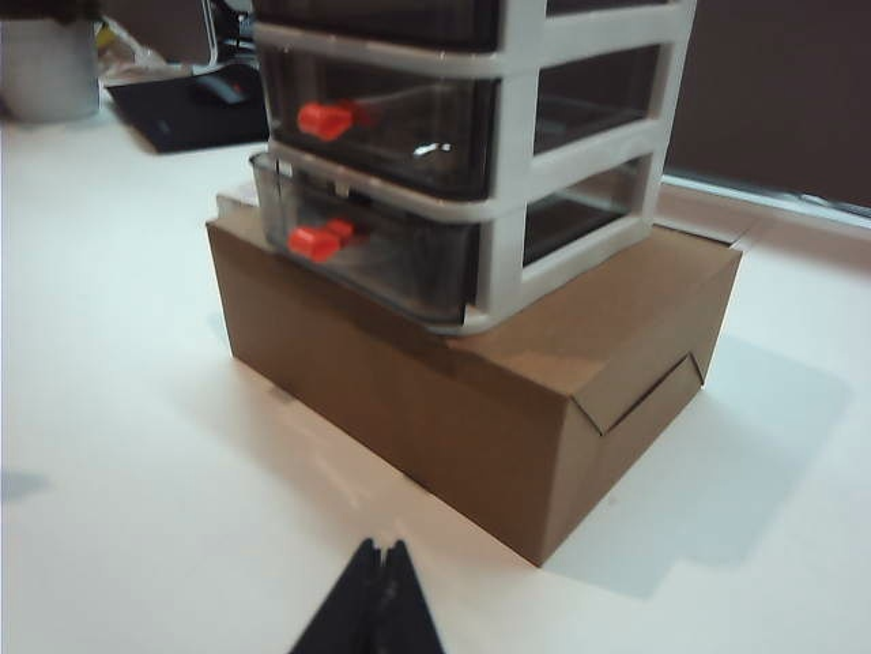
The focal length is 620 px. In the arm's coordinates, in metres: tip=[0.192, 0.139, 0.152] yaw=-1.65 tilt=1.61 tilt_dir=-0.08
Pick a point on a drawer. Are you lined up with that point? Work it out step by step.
Drawer: pixel (413, 262)
Going straight down, the gripper lands: below the picture
Error right in the picture ≈ -0.005 m
Error up in the picture ≈ 0.148 m
Picture right, in the arm's axes = (cos(yaw), sin(yaw)) = (cos(-1.65), sin(-1.65)) = (-0.079, -0.997)
Picture up, in the arm's axes = (-sin(yaw), cos(yaw)) = (0.997, -0.079)
Move = error right × picture right + error up × picture up = -0.005 × (-0.079, -0.997) + 0.148 × (0.997, -0.079) = (0.148, -0.007) m
Goal = tip + move = (0.192, 0.139) + (0.148, -0.007) = (0.340, 0.132) m
Length of the move = √(0.148² + (-0.007)²) = 0.148 m
Lined up (within 0.02 m)? 0.148 ≥ 0.02, so no
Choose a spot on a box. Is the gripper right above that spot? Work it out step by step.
Box: pixel (519, 418)
Going straight down, the gripper lands: below the picture
Error right in the picture ≈ 0.039 m
Error up in the picture ≈ 0.121 m
Picture right, in the arm's axes = (cos(yaw), sin(yaw)) = (cos(-1.65), sin(-1.65)) = (-0.079, -0.997)
Picture up, in the arm's axes = (-sin(yaw), cos(yaw)) = (0.997, -0.079)
Move = error right × picture right + error up × picture up = 0.039 × (-0.079, -0.997) + 0.121 × (0.997, -0.079) = (0.118, -0.048) m
Goal = tip + move = (0.192, 0.139) + (0.118, -0.048) = (0.310, 0.091) m
Length of the move = √(0.118² + (-0.048)²) = 0.127 m
Lined up (within 0.02 m)? 0.127 ≥ 0.02, so no
